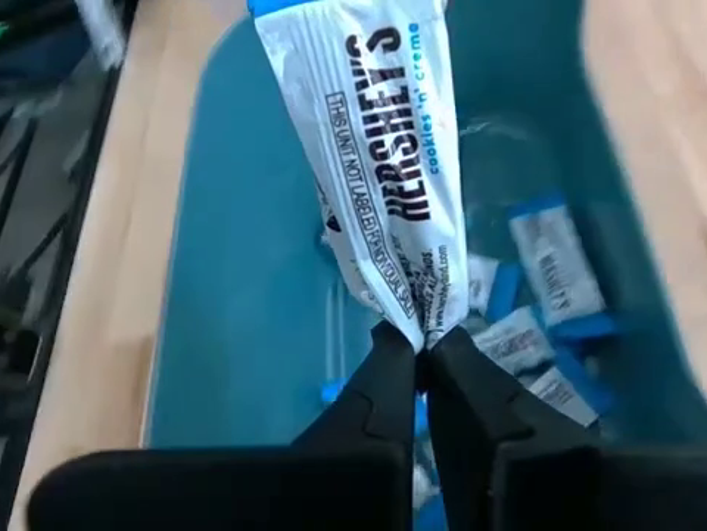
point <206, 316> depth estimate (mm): 206
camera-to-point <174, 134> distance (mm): 433
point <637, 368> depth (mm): 195
